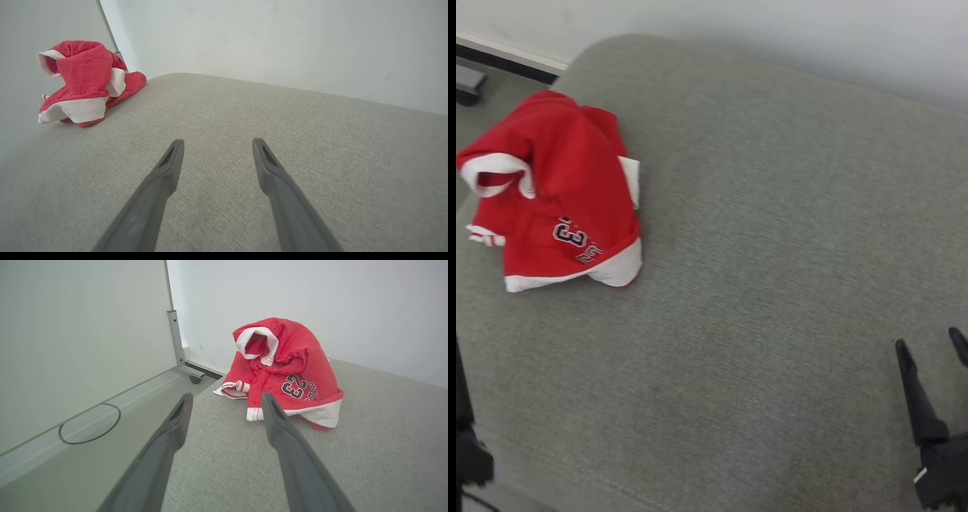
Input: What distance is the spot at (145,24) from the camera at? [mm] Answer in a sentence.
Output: The distance between the lens and the spot at (145,24) is 795 mm.
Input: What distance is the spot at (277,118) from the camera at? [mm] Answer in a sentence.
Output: The distance between the lens and the spot at (277,118) is 220 mm.
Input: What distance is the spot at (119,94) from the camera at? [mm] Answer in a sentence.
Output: The distance between the lens and the spot at (119,94) is 331 mm.
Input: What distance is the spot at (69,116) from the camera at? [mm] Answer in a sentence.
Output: The distance between the lens and the spot at (69,116) is 280 mm.
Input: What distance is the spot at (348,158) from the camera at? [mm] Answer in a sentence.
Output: The distance between the lens and the spot at (348,158) is 156 mm.
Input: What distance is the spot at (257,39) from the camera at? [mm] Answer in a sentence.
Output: The distance between the lens and the spot at (257,39) is 515 mm.
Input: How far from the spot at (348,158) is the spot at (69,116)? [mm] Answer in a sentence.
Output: distance from the spot at (69,116) to the spot at (348,158) is roughly 399 mm
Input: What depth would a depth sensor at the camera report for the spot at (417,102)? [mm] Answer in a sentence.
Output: The depth of the spot at (417,102) is 359 mm.
